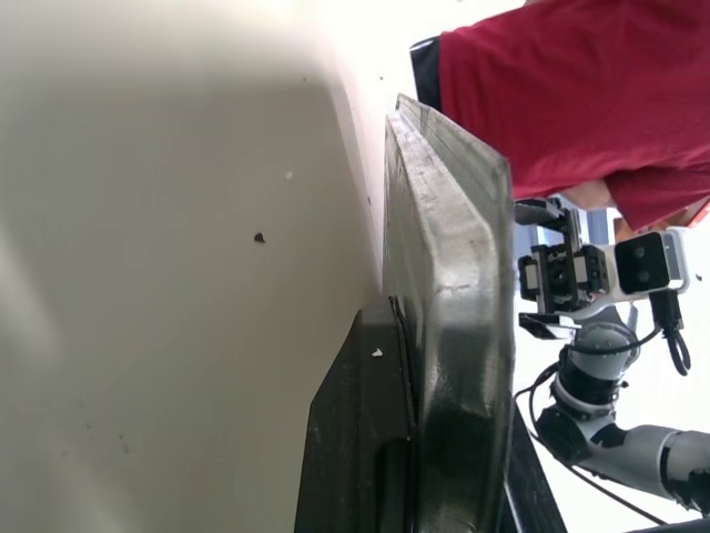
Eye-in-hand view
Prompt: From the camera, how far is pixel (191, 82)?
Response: 0.107 m

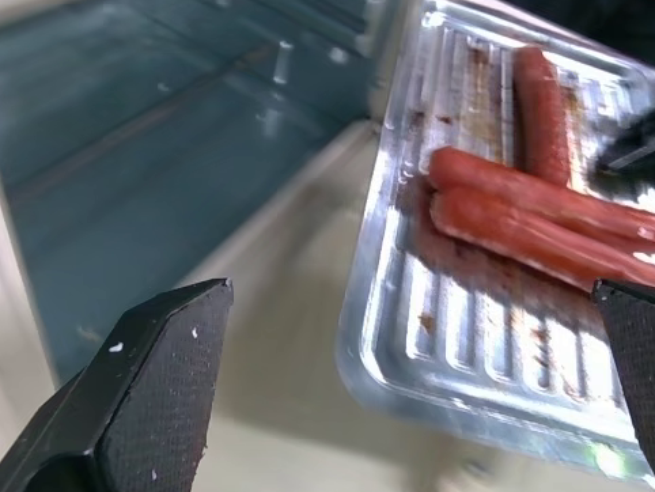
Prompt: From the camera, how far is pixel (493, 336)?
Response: 0.173 m

